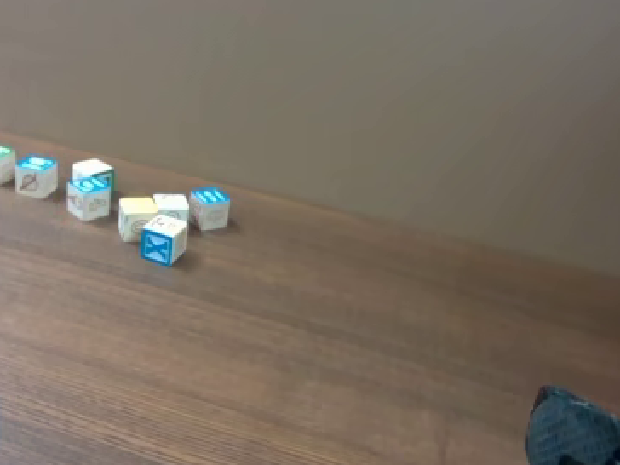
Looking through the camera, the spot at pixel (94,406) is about 324 millimetres away.
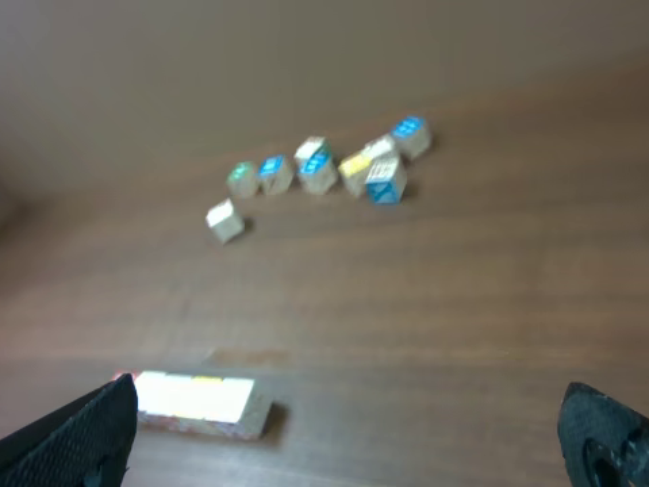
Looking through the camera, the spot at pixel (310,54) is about 573 millimetres away.
